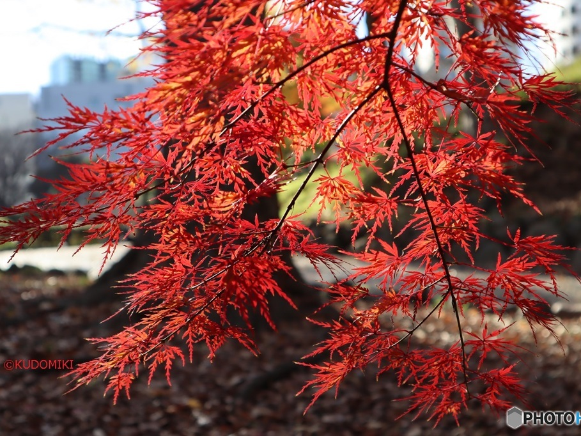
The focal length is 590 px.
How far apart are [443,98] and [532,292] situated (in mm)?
572

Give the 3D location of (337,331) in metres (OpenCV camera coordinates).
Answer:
(0.13, 0.32, 1.68)

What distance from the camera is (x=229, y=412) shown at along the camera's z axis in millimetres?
4403

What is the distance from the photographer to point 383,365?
5315mm

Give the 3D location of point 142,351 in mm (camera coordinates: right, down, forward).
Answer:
(-401, 363, 1607)

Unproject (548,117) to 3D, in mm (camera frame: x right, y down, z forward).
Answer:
(5796, -2251, 13311)

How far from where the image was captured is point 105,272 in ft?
21.4

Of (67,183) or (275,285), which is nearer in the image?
(67,183)

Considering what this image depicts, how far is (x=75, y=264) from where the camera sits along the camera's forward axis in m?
13.6

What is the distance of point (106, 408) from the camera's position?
447 cm

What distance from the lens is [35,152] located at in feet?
4.20

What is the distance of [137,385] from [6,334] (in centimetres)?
177

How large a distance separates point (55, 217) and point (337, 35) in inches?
32.1

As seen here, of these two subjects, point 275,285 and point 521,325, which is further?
point 521,325

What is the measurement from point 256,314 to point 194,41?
4.10 meters

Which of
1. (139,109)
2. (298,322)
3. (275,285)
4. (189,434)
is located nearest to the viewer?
(139,109)

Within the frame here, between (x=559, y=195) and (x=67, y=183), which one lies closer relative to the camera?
(x=67, y=183)

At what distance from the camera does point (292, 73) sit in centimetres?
136

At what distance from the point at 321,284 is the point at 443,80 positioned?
248 inches

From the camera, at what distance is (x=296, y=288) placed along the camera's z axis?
6.04 m

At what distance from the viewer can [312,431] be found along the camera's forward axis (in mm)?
4121

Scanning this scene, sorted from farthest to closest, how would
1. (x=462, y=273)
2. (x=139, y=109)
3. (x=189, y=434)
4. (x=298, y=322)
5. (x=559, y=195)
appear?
(x=559, y=195)
(x=462, y=273)
(x=298, y=322)
(x=189, y=434)
(x=139, y=109)

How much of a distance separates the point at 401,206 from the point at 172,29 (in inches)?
380
